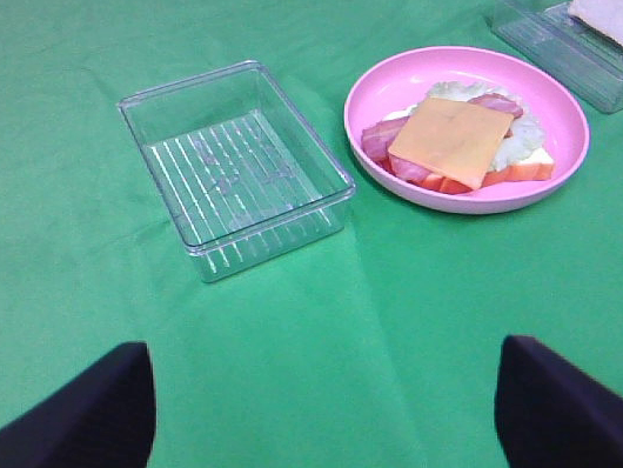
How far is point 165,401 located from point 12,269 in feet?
0.562

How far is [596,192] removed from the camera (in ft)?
1.605

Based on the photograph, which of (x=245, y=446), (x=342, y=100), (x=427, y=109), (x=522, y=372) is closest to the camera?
(x=522, y=372)

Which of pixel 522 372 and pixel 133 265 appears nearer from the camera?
pixel 522 372

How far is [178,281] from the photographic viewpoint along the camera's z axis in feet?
1.439

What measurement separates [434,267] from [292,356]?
0.426 feet

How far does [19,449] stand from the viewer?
0.079m

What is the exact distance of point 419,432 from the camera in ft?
1.184

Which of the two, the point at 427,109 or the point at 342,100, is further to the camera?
the point at 342,100

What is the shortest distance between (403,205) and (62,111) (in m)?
0.346

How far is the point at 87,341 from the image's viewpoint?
408 mm

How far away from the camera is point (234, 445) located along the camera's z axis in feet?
1.176

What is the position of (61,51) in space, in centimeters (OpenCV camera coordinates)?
(-27.2, -20.0, 64.2)

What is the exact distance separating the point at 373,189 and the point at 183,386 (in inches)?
8.81

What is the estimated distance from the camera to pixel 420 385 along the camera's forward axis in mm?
381

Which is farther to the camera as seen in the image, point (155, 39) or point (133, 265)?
point (155, 39)

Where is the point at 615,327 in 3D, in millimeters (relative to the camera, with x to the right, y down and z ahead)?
(212, 65, 405)

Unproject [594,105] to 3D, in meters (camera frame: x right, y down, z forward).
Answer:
(0.276, -0.126, 0.564)

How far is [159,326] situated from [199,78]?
233 mm

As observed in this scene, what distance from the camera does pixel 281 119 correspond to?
524mm

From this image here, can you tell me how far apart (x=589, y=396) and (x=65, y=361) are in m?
0.377

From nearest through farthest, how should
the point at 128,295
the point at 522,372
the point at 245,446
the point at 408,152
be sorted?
1. the point at 522,372
2. the point at 245,446
3. the point at 128,295
4. the point at 408,152

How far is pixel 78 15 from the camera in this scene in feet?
2.261
